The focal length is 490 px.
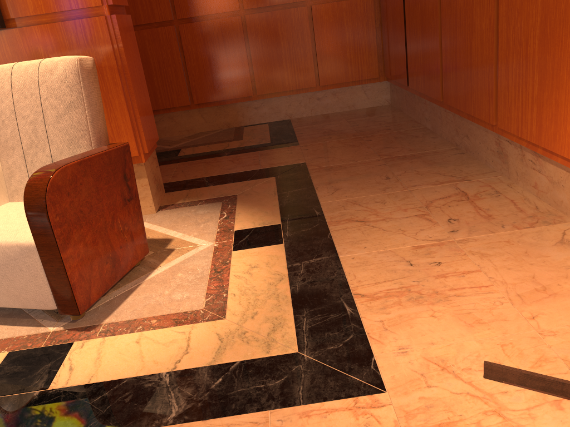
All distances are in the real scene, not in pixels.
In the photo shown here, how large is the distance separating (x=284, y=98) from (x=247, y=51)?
574 millimetres

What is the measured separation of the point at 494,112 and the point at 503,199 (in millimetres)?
508

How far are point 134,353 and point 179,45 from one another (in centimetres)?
364

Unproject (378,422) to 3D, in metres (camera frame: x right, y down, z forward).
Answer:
(0.24, 0.59, 1.26)

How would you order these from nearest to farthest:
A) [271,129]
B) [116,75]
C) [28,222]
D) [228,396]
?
[228,396] < [28,222] < [116,75] < [271,129]

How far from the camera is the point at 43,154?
2.15 metres

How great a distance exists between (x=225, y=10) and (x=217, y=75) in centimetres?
60

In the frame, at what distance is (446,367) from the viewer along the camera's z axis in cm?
141

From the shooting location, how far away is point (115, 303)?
201cm

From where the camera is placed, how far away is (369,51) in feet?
15.7

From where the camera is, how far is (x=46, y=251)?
5.90 feet

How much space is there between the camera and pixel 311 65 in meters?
4.81

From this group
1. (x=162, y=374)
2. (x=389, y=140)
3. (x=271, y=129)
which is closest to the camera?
(x=162, y=374)

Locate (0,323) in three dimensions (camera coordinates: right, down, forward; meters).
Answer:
(-1.14, 0.52, 1.98)

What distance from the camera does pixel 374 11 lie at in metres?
4.70

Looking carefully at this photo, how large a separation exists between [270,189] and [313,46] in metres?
2.24

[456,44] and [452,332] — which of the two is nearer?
[452,332]

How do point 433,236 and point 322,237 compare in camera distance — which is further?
point 322,237

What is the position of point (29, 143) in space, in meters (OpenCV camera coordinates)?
(-1.12, -0.22, 2.16)

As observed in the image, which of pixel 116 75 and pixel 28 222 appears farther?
pixel 116 75

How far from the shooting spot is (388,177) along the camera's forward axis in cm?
298

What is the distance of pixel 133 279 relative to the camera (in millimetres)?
2182

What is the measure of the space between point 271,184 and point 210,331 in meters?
1.54
